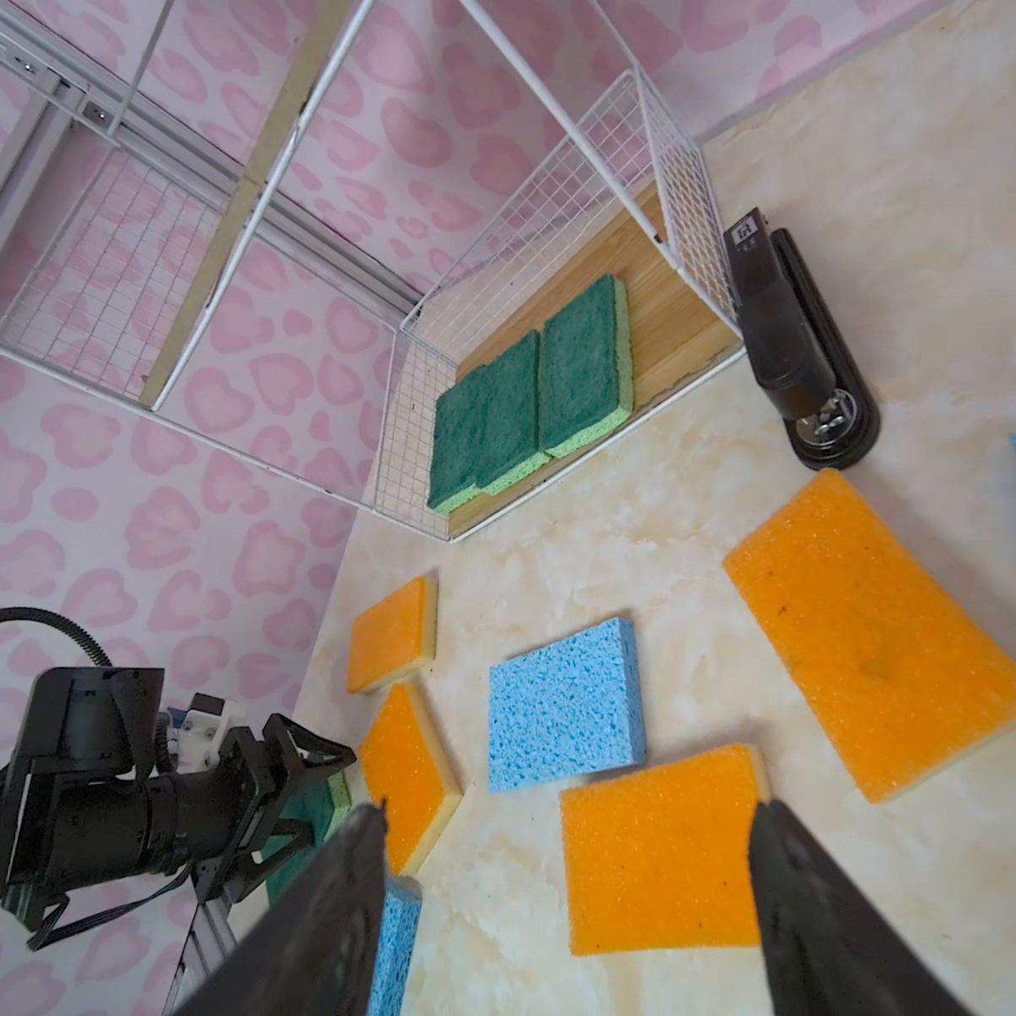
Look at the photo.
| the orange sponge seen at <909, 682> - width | 6.6 cm |
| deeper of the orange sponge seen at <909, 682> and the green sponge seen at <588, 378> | the green sponge |
